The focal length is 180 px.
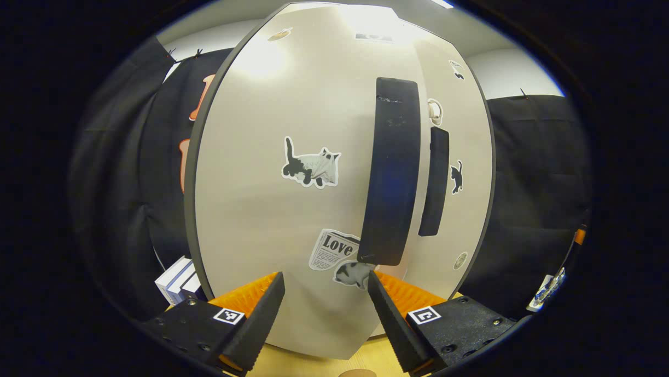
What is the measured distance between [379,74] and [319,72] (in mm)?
67

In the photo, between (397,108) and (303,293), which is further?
(303,293)

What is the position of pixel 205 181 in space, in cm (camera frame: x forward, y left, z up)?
(14.6, 13.4, 0.9)

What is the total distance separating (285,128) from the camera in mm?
152

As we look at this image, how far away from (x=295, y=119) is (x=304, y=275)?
186mm

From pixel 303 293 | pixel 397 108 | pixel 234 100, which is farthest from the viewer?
pixel 303 293

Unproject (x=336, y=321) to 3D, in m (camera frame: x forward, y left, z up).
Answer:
(0.187, -0.005, -0.223)

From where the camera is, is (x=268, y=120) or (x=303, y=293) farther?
(x=303, y=293)

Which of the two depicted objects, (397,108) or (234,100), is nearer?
(397,108)

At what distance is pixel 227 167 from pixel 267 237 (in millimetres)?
89

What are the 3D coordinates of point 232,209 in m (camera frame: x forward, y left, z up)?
(0.153, 0.103, -0.023)

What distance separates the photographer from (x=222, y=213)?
15.2 centimetres

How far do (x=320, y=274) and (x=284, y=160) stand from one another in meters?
0.142

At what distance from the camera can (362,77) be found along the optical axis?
153mm

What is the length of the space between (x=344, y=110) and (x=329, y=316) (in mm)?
293

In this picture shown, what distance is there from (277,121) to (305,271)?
0.178 meters

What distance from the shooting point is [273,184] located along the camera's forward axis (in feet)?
0.512

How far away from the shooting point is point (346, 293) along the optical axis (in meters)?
0.178

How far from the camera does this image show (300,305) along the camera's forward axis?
0.177 m

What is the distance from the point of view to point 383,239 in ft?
0.403

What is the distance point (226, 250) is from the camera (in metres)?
0.157

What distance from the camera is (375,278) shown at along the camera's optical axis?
0.127 metres

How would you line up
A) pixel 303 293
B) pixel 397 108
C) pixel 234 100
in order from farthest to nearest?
1. pixel 303 293
2. pixel 234 100
3. pixel 397 108
